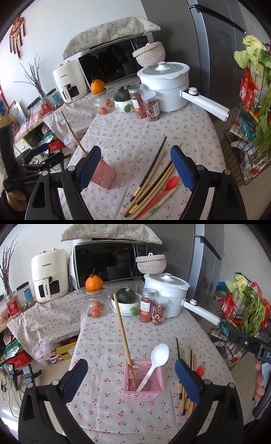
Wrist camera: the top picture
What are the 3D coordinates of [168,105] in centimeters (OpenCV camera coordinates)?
(13.2, -5.6, 42.0)

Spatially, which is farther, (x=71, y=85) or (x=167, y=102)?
(x=71, y=85)

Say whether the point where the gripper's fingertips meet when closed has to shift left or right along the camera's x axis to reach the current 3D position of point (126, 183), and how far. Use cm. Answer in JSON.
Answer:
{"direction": "left", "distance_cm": 3.1}

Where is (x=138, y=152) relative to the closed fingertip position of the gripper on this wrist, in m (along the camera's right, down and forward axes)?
(0.005, 0.079, 0.217)

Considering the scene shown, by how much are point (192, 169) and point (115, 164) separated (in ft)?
1.008

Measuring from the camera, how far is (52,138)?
73.3 cm

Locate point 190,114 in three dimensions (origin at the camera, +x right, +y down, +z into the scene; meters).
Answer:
(0.231, -0.020, 0.408)

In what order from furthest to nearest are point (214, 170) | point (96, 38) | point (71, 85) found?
point (71, 85) → point (96, 38) → point (214, 170)

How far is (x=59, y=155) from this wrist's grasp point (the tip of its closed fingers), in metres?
0.145

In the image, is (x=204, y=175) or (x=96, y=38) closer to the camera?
(x=204, y=175)

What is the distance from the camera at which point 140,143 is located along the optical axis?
37.3cm

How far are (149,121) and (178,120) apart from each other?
12.3 cm

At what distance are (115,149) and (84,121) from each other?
486 mm

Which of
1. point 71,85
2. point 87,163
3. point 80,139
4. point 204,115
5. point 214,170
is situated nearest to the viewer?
point 87,163

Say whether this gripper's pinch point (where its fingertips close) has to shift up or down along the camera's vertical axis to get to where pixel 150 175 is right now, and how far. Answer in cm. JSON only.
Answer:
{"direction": "down", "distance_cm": 12.7}

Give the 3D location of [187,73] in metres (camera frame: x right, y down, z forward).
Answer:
(0.207, -0.186, 0.357)

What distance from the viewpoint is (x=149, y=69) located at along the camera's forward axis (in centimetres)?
43.6

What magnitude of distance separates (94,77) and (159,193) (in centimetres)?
66.1

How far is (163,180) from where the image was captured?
247mm

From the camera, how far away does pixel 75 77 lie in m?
0.591

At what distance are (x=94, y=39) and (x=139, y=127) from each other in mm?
541

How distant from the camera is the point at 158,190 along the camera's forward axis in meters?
0.224

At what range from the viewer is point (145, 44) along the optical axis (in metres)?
0.522

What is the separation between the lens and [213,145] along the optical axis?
27.0 cm

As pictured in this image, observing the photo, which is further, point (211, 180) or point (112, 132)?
point (112, 132)

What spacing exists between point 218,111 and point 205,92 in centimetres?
32.2

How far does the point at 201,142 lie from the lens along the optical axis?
0.300 metres
